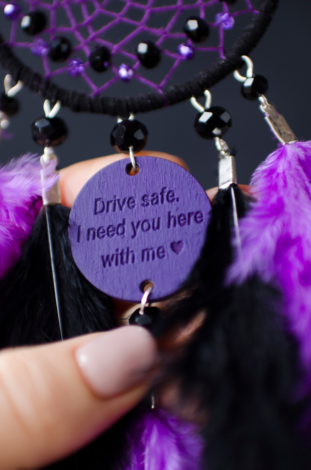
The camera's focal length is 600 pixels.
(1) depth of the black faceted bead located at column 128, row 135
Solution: 128 mm
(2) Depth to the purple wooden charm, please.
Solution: 121 mm
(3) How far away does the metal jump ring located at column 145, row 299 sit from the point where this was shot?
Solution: 117 mm
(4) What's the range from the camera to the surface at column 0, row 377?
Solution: 99 mm
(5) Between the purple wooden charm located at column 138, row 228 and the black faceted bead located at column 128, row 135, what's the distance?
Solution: 21 mm
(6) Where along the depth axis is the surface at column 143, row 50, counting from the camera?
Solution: 138 mm
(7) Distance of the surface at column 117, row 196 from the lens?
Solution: 123 mm
